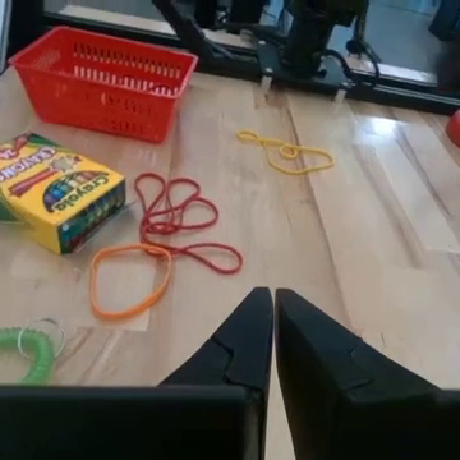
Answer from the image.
From where this photo was taken, how far away is the crayon box @ <33, 184>?
Answer: About 290 millimetres
is the red basket thinner than 300 millimetres across
Reply YES or NO.
Answer: YES
So how far away from us is the red basket in this picture?
Answer: About 370 millimetres
